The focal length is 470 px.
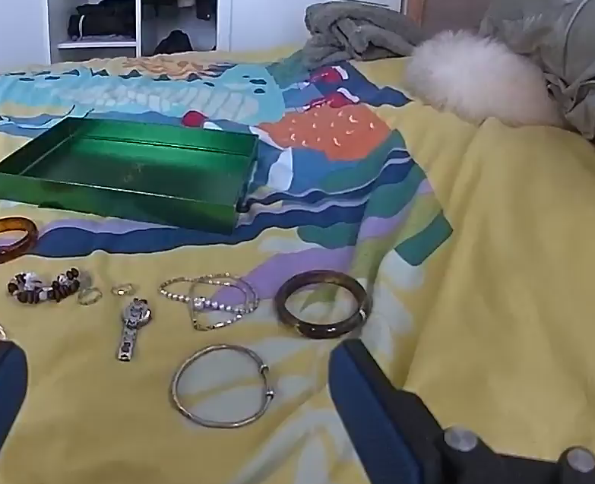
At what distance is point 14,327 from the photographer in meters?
0.317

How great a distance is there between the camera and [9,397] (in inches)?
3.44

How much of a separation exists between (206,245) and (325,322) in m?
0.152

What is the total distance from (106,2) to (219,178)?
1588 mm

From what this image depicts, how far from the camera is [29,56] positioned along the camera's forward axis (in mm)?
2064

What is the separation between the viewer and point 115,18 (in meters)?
1.686

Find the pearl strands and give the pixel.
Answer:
[212,302]

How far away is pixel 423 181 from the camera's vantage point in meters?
0.469

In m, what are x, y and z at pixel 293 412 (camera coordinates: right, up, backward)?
(0.001, -0.109, -0.288)

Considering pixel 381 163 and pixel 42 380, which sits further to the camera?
pixel 381 163

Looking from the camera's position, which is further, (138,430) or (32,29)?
(32,29)

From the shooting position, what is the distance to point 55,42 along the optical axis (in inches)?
63.73

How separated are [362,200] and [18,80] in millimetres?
908

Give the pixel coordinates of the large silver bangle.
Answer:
(221, 386)

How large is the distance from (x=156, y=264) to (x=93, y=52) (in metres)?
1.781

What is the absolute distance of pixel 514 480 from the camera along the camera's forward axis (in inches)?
2.92

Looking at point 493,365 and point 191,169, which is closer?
point 493,365

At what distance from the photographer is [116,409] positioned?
27.5 centimetres

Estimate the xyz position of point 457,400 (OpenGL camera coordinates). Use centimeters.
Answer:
(10.4, -9.8, -27.0)

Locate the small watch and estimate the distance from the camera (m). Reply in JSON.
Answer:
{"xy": [132, 325], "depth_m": 0.341}
